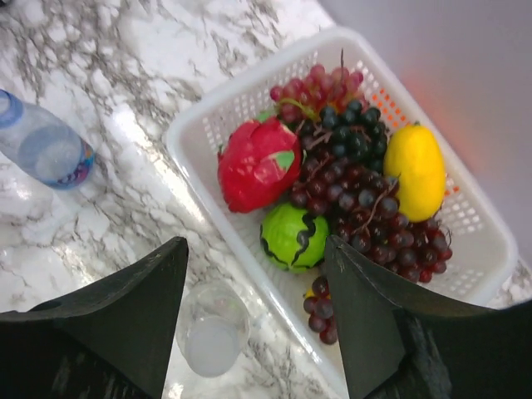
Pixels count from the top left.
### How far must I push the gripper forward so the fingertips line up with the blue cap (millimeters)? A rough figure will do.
145 millimetres

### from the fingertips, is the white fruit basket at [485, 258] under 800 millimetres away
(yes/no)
Yes

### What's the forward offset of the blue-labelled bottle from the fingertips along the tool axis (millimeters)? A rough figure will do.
155 millimetres

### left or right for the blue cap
Left

